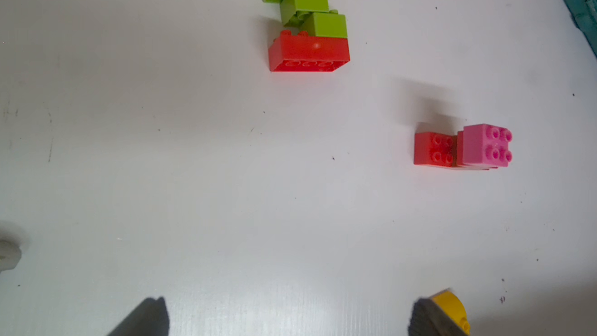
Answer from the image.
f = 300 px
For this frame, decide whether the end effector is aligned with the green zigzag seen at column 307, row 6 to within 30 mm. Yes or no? no
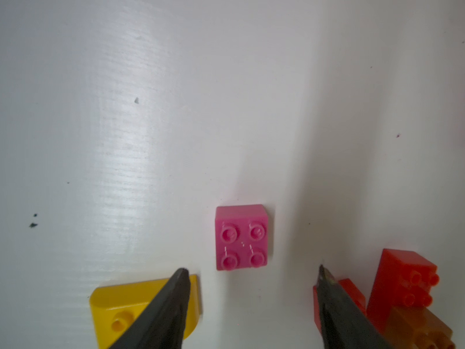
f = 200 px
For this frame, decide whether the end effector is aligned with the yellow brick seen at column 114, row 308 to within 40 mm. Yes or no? no
